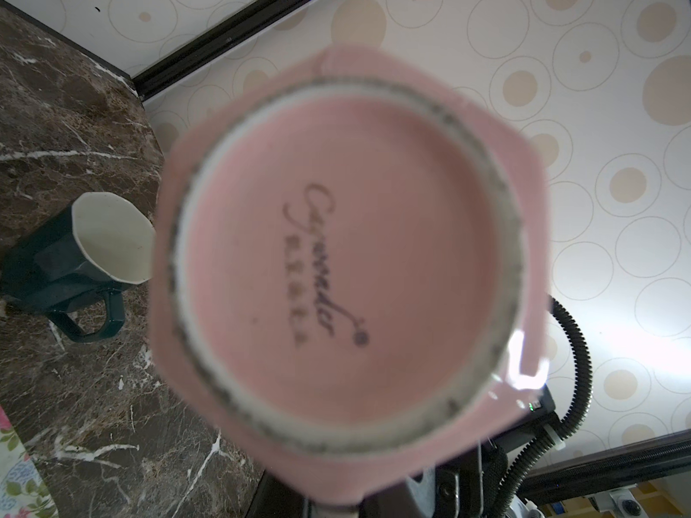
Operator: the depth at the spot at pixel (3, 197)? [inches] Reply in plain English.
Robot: Its depth is about 10.6 inches.
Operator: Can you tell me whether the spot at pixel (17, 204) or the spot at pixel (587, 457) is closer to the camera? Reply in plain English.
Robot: The spot at pixel (17, 204) is closer to the camera.
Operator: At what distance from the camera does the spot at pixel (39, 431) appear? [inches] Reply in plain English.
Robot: About 9.3 inches.
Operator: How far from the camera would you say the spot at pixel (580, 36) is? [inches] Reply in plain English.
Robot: Roughly 20.6 inches from the viewpoint.
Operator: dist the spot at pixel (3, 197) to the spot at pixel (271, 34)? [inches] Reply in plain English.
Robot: About 19.8 inches, straight-line.
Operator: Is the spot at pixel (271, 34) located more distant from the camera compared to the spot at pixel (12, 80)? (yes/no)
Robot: yes
